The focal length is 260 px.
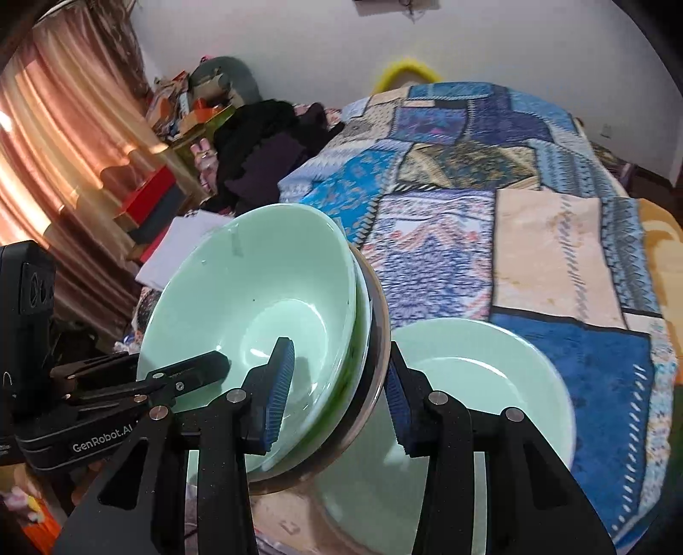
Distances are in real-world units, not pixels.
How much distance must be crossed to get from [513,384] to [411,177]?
1.078 feet

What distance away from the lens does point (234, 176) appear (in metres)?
0.621

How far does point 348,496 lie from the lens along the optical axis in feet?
0.454

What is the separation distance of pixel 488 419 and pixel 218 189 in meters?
0.793

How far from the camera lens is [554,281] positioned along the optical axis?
198mm

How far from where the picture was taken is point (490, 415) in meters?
0.069

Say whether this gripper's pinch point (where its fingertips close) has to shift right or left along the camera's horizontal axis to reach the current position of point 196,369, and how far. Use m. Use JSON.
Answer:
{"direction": "left", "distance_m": 0.083}

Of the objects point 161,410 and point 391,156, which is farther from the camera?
point 391,156

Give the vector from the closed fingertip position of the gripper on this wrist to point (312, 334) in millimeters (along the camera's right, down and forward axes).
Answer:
(-13, -8, 15)

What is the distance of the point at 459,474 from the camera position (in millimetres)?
45

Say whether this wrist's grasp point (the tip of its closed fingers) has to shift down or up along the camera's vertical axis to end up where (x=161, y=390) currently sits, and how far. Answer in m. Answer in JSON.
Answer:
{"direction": "down", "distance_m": 0.018}

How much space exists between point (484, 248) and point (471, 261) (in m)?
0.029

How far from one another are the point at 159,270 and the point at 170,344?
640mm

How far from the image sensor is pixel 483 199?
11.07 inches

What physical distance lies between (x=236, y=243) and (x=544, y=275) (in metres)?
0.285

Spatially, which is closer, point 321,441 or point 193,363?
point 321,441

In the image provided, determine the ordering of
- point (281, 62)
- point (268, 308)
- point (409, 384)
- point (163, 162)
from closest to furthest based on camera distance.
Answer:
point (409, 384)
point (268, 308)
point (281, 62)
point (163, 162)

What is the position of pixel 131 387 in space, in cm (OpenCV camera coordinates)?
(-10.1, 5.2, 9.6)

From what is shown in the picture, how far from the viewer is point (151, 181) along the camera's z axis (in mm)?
771

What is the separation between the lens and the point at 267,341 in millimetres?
156

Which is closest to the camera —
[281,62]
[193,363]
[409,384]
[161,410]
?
[161,410]

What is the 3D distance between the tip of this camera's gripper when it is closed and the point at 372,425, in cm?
8.7

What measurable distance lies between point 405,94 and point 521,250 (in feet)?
2.050

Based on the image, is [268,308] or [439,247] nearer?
[268,308]

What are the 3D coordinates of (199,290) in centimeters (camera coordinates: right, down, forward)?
(-9.3, 0.5, 16.5)

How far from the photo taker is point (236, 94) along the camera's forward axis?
3.821ft

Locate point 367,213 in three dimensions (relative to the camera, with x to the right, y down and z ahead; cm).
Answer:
(4.7, -10.1, 36.8)
